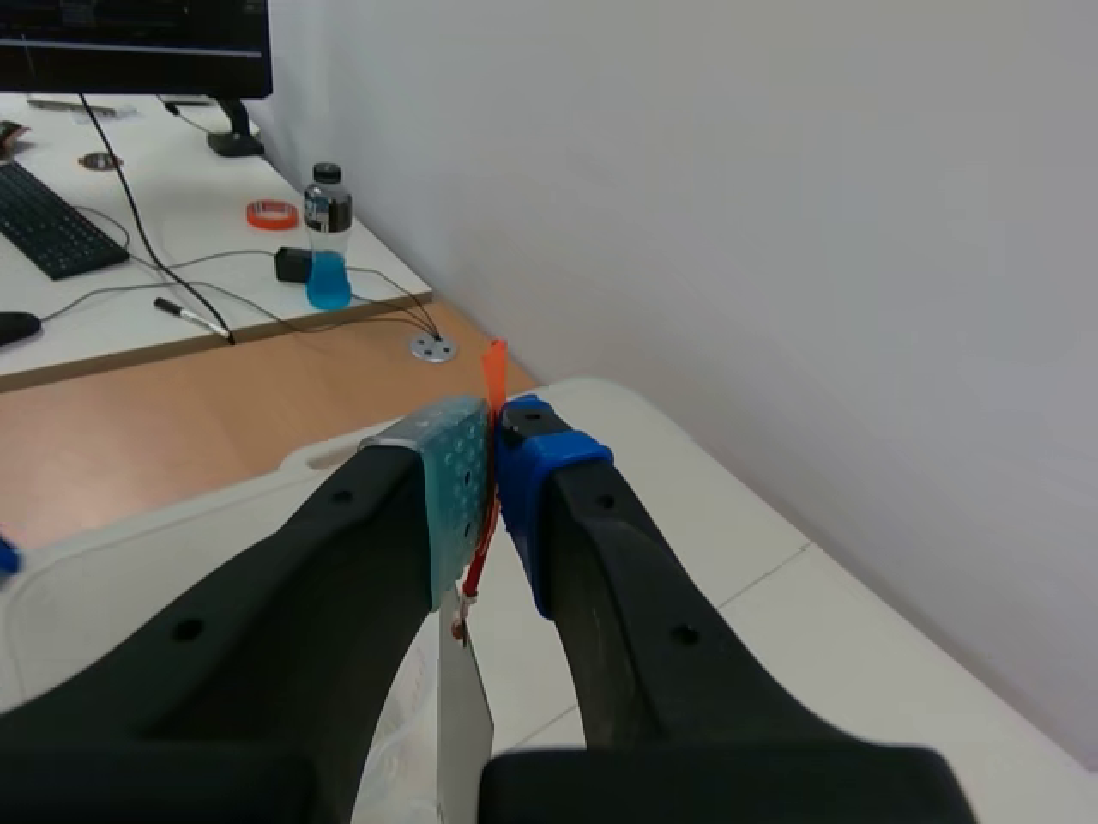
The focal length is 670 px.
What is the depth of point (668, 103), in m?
0.72
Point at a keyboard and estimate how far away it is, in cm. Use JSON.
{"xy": [52, 220], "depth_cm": 107.6}
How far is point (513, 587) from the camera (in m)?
0.49
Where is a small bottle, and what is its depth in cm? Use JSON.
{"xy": [328, 261], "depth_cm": 104.3}
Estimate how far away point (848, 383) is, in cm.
66.0
